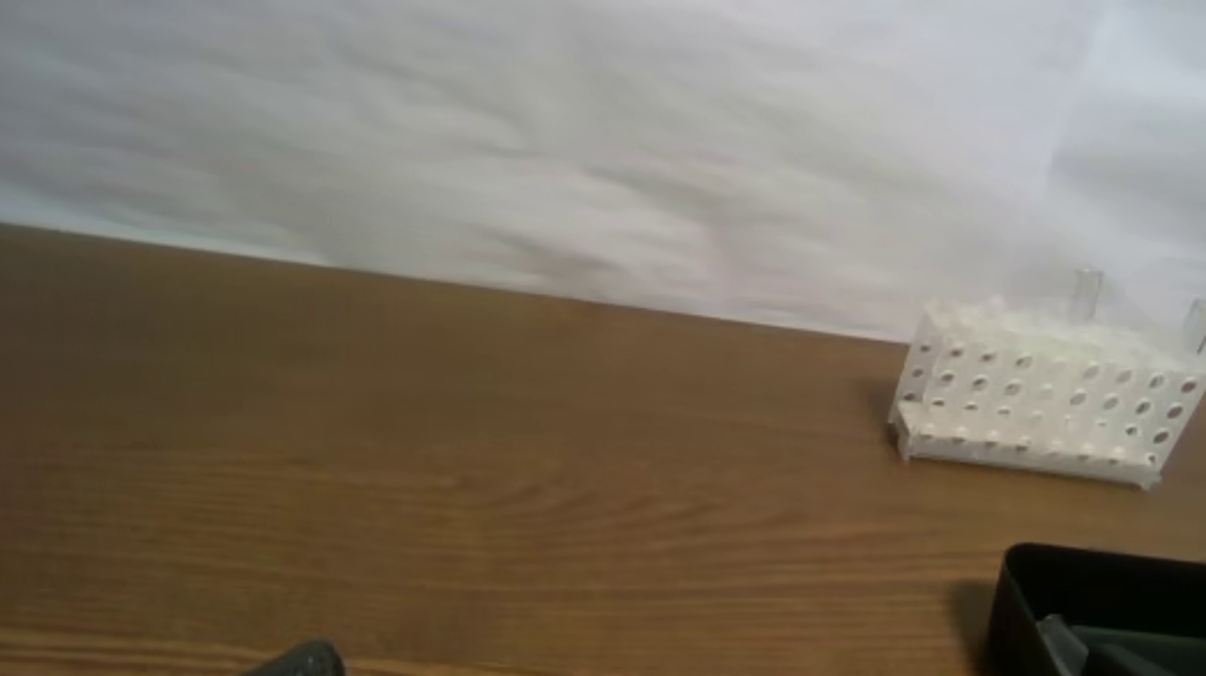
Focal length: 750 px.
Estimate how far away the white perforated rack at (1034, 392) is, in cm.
46.7
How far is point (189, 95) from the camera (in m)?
0.54
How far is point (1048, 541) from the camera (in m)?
0.43
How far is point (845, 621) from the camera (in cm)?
35.2
